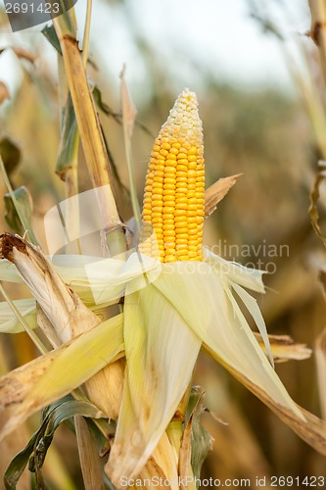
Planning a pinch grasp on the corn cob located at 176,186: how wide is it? Approx. 4.5 centimeters
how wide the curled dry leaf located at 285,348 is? Approx. 2.4 centimeters
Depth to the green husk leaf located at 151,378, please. Approx. 55.9 centimeters
